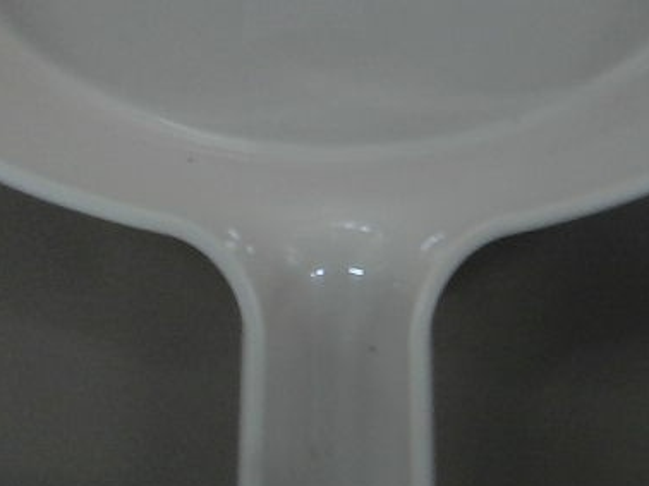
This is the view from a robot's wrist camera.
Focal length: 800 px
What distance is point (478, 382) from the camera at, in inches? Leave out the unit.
7.8
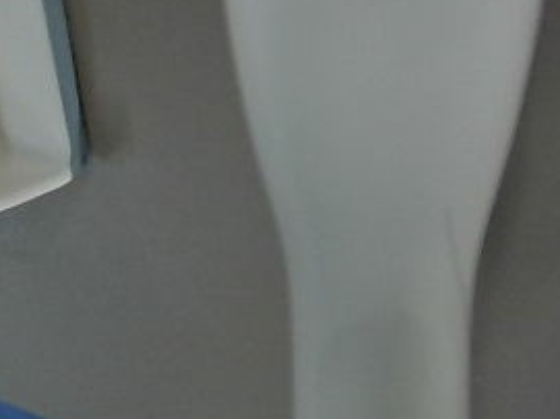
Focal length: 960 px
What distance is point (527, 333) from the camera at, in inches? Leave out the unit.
8.3
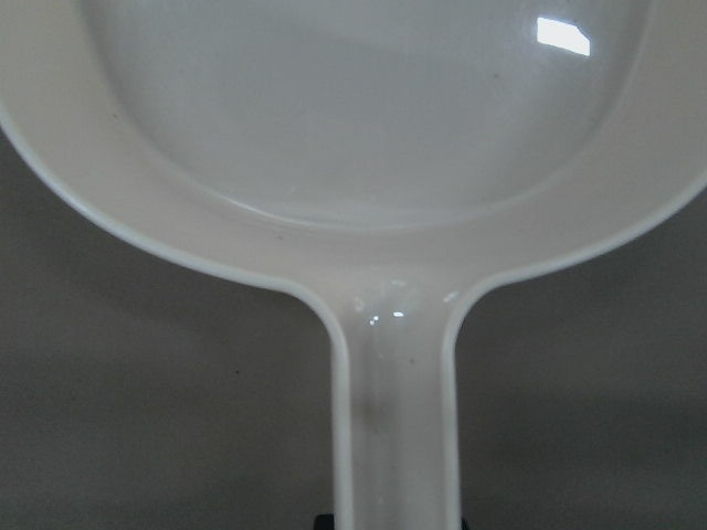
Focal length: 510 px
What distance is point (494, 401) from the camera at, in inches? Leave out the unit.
8.5
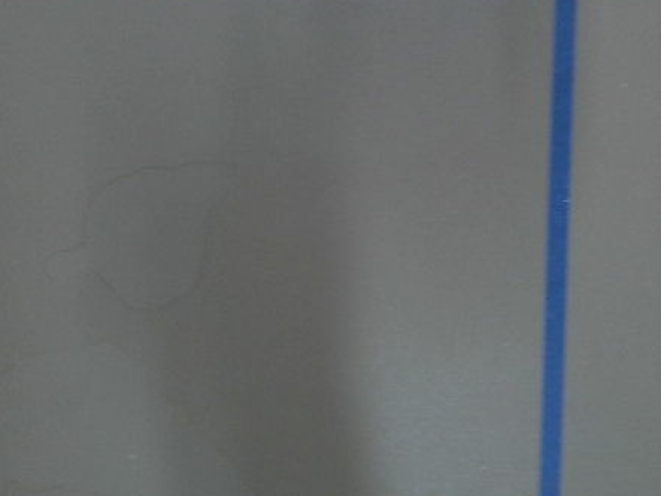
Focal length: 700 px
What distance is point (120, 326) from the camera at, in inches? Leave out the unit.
13.7
